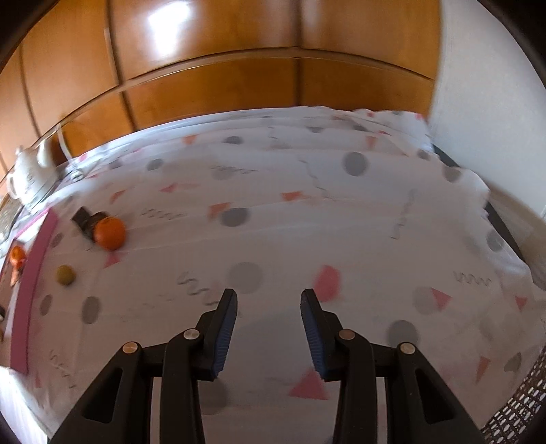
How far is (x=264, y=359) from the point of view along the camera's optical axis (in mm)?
127

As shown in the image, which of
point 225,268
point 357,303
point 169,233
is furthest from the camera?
point 169,233

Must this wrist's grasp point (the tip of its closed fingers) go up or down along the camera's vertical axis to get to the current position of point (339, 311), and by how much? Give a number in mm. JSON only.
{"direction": "down", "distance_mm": 19}

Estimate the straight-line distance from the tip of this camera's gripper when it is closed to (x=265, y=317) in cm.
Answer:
2.9

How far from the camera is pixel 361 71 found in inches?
12.59

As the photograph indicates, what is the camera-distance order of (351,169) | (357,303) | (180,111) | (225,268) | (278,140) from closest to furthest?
1. (357,303)
2. (225,268)
3. (351,169)
4. (278,140)
5. (180,111)

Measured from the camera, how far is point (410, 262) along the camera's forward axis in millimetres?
170

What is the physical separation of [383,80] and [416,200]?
351 mm

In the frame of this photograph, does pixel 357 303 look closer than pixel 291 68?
Yes

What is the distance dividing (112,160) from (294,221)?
16.94 inches

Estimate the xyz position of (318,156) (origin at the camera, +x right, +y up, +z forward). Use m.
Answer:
(0.062, 0.103, 0.244)

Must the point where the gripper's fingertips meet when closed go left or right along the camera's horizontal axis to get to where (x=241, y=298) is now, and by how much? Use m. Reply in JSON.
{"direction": "left", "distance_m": 0.022}

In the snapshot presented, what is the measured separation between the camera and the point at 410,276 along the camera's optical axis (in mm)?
161

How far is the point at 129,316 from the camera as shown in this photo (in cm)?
14.7

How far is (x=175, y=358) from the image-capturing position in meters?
0.062

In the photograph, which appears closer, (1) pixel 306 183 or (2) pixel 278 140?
(1) pixel 306 183

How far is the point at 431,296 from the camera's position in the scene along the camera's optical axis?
0.145m

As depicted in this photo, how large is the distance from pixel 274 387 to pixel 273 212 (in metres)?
0.164

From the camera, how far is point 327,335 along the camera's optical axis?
2.91 inches

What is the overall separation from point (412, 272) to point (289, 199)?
0.153 metres

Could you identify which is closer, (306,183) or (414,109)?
(306,183)

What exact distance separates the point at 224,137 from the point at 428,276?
1.109 ft

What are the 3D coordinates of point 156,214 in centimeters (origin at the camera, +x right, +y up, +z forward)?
(-13.8, 2.9, 23.1)

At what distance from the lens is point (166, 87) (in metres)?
0.324

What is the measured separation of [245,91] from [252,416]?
49.9 centimetres

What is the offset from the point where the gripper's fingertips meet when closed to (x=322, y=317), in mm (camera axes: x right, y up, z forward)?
(22, 2, -45)

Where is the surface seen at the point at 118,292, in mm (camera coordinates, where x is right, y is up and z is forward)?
(-147, -52, 162)
